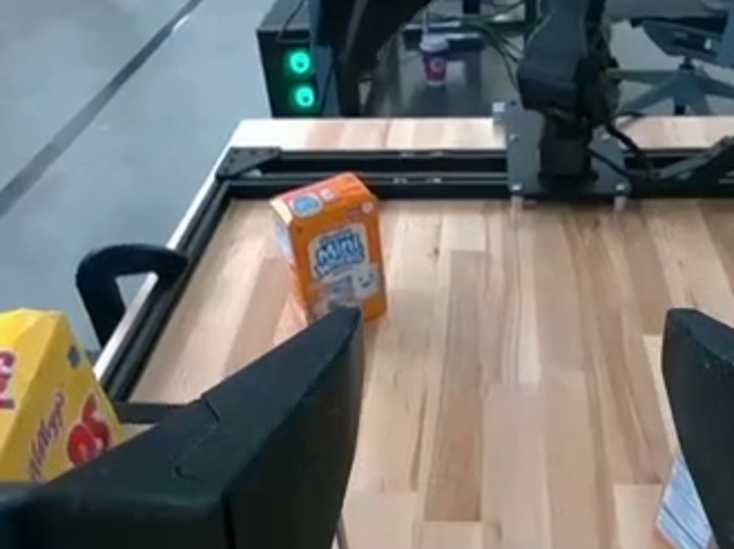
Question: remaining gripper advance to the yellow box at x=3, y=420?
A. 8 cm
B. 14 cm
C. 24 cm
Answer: A

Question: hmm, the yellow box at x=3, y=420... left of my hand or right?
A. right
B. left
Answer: B

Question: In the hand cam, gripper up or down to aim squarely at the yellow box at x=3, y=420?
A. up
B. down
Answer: B

